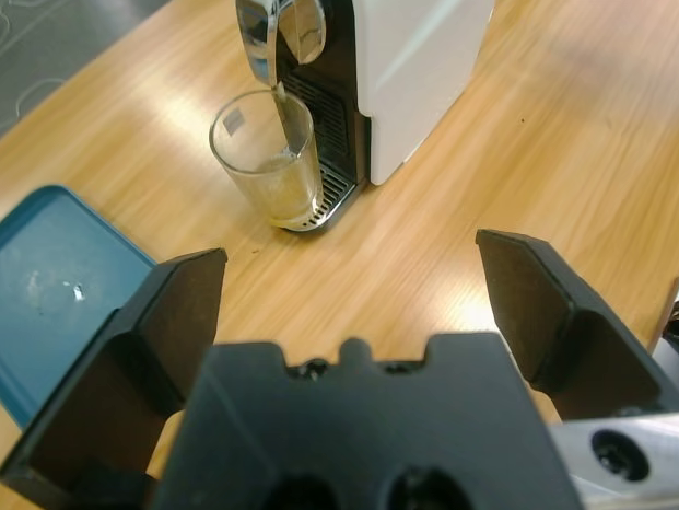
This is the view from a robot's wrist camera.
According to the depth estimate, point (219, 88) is 40 cm from the camera.
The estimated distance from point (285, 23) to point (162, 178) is 25 cm.
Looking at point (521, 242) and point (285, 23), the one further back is point (285, 23).
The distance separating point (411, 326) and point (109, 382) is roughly 24 cm.
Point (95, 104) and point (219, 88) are 15 cm apart.
